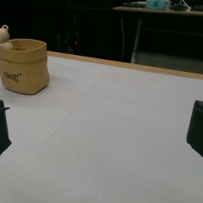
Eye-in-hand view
- How wide is the small tan pot seen at (25, 65) from the gripper's point of view?
- 3.0 in
- How far does the small tan pot seen at (25, 65) lie from the point of view of this shot?
- 11.2 in
